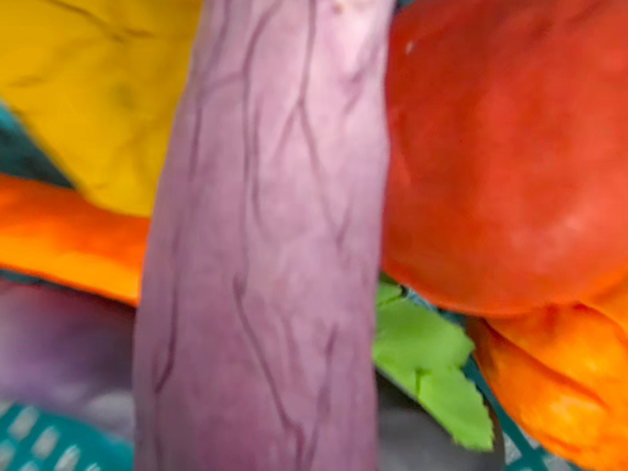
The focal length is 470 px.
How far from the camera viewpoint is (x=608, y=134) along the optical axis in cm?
8.8

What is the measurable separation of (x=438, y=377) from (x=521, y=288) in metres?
0.042

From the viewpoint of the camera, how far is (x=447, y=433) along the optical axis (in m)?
0.146

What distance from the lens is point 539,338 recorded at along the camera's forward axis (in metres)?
0.132

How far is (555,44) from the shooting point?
87 millimetres

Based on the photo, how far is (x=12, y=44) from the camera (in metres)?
0.084

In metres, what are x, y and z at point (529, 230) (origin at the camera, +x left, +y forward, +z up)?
(-0.039, 0.093, 0.001)

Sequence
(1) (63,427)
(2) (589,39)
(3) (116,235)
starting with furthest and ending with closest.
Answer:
(1) (63,427) > (3) (116,235) > (2) (589,39)

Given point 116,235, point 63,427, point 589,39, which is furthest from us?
point 63,427

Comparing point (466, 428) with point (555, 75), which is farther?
point (466, 428)

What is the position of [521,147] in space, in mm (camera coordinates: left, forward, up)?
(-36, 89, 15)

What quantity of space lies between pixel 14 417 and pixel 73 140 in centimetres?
10.9

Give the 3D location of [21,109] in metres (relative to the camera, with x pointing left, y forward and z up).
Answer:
(0.062, 0.092, 0.025)

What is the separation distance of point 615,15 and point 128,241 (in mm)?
113

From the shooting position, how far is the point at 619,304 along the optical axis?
126mm

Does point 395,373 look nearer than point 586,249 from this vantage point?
No

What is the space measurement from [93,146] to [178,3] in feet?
0.107

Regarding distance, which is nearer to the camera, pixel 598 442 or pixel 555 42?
pixel 555 42

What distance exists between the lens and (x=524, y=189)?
3.55 inches

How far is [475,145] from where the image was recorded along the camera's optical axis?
0.090 meters

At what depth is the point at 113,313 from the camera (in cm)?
13.4

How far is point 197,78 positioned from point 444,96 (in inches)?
2.16
